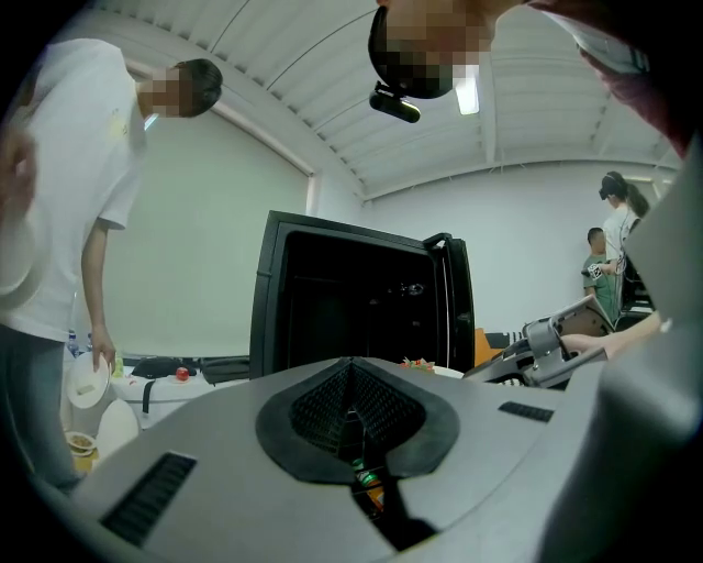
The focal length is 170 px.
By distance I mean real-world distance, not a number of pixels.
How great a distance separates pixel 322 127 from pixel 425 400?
2.462m

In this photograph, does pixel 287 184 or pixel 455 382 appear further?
pixel 287 184

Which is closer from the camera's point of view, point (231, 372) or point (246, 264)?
point (231, 372)

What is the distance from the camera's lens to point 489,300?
1.507 meters

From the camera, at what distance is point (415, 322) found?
378 millimetres

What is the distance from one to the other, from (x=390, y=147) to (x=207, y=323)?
276.2 cm

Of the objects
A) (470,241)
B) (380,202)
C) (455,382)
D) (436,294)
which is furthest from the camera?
(380,202)

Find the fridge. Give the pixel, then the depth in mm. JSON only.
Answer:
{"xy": [363, 298], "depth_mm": 598}

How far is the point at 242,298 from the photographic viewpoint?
1.149 meters

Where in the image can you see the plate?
[446, 372]

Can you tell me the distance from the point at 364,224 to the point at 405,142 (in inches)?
53.96

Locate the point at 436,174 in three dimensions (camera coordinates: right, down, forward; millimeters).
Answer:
(1269, -1576, 2052)

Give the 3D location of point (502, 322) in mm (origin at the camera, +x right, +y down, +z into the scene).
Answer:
(1626, 458, 1382)

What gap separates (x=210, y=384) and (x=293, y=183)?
6.639 ft

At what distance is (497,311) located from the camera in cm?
143.8

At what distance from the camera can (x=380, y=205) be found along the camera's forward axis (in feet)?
8.600

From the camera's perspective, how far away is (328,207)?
6.333 ft

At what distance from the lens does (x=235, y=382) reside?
84.1 cm

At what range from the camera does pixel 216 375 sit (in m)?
0.766
